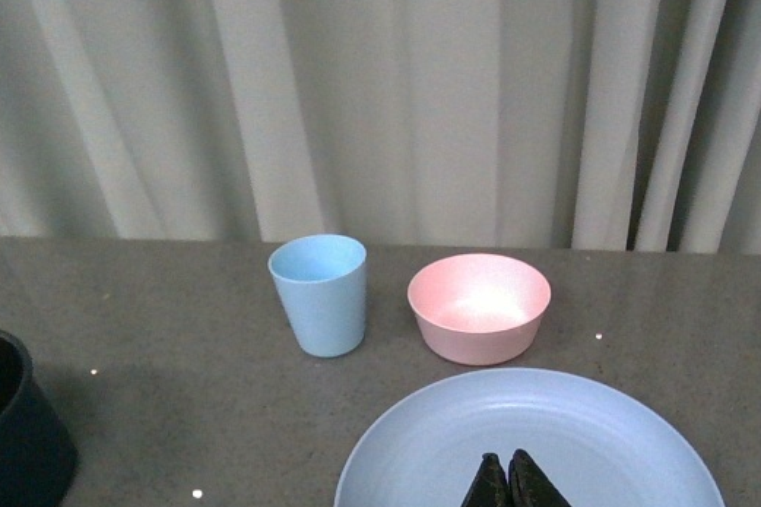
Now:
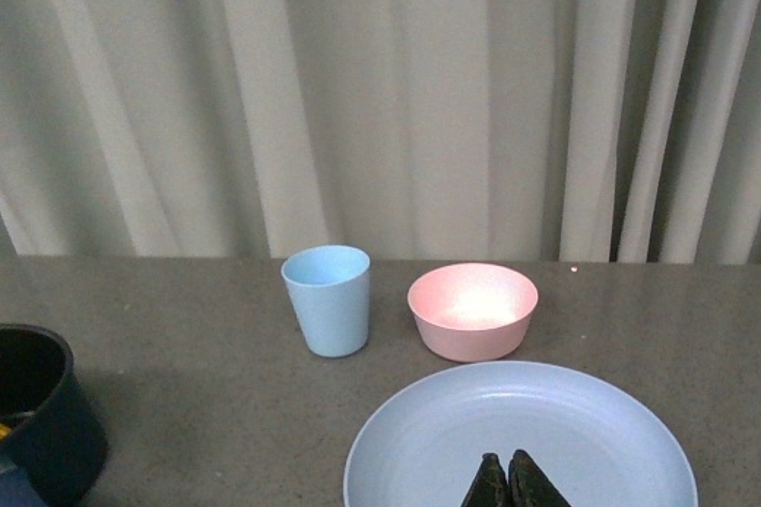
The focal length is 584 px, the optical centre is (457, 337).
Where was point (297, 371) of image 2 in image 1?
[287, 373]
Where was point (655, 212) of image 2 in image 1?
[677, 198]
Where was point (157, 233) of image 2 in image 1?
[140, 214]
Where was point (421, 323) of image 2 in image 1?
[422, 322]
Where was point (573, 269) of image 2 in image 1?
[587, 258]
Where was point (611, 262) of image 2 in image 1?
[628, 250]
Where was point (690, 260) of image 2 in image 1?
[713, 250]
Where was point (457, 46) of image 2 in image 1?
[466, 11]
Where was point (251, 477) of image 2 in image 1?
[234, 497]
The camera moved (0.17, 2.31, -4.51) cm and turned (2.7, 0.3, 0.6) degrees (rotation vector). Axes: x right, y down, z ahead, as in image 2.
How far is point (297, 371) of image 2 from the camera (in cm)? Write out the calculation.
Match in image 1: (287, 373)
Lens distortion: small
Without the rotation = (287, 373) rotated by (-2.7, -0.3, -0.6) degrees = (284, 403)
Shift in y = 403 - 371 = 32 px
Pixels from centre = 403 - 337 = 66 px
Depth = (focal length * move down - pixels from centre * move ahead) / shift = (584 * 2.31 - 66 * (-4.51)) / 32 = (1349.04 - (-297.66)) / 32 = 1646.7 / 32 = 51.5 cm
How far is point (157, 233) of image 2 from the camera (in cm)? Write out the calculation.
Match in image 1: (140, 214)
Lens distortion: small
Without the rotation = (140, 214) rotated by (-2.7, -0.3, -0.6) degrees = (138, 245)
Shift in x = 138 - 157 = -19 px
Pixels from centre = 138 - 457 = -319 px
Depth = (focal length * move right - pixels from centre * move ahead) / shift = (584 * 0.17 - (-319) * (-4.51)) / (-19) = (99.28 - 1438.69) / (-19) = -1339.41 / (-19) = 70.5 cm
